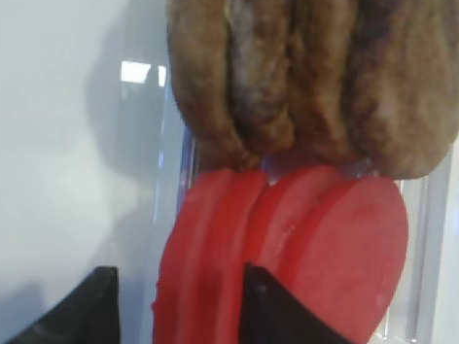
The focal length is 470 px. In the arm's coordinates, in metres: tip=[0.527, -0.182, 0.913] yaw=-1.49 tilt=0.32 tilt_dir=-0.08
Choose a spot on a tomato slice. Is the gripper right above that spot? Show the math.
Tomato slice: at (199, 289)
Going straight down, the gripper lands at: (179, 294)
Error right in the image: about 0.006 m
Error up in the image: about 0.001 m
Image right, in the arm's axes = (cos(yaw), sin(yaw)) = (cos(-1.49), sin(-1.49)) = (0.081, -0.997)
Image up, in the arm's axes = (-sin(yaw), cos(yaw)) = (0.997, 0.081)
Move = error right * image right + error up * image up = 0.006 * (0.081, -0.997) + 0.001 * (0.997, 0.081) = (0.001, -0.006) m
Goal = tip + move = (0.527, -0.182) + (0.001, -0.006) = (0.528, -0.188) m
Length of the move = sqrt(0.001^2 + (-0.006)^2) = 0.006 m
Lined up (within 0.02 m)? 0.006 < 0.02, so yes
